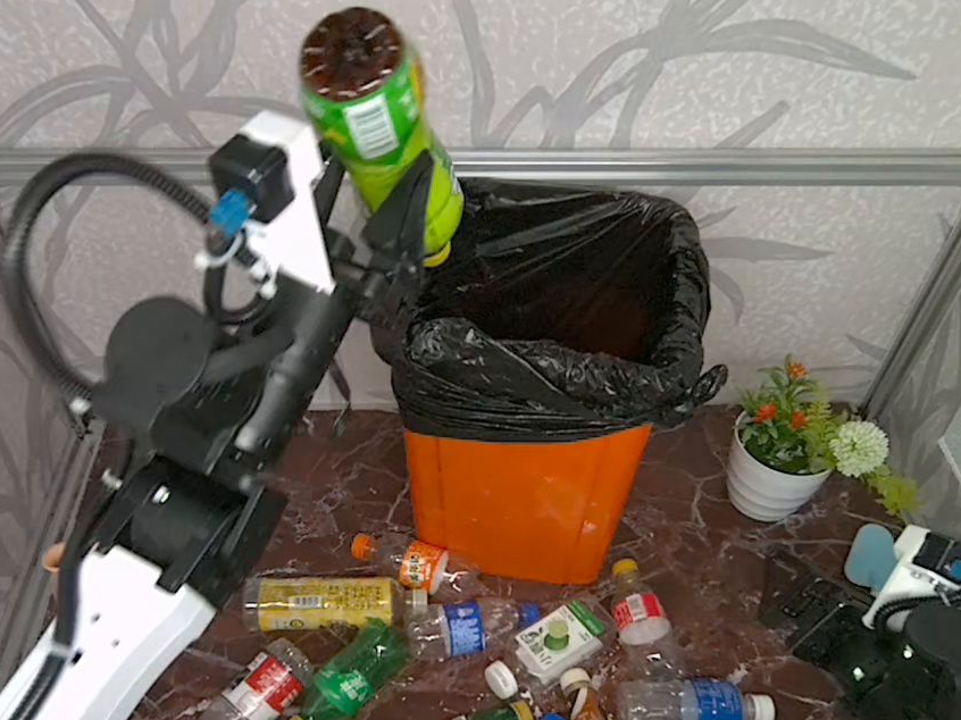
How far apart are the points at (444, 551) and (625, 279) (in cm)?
38.5
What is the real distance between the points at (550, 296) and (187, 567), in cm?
68.1
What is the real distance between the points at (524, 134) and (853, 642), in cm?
64.3
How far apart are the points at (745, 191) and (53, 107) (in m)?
0.804
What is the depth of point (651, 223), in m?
0.912
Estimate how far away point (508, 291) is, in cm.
100.3
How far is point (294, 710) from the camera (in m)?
0.899
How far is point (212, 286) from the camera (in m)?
0.430
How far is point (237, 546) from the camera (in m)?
0.457
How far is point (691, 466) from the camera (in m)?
1.172
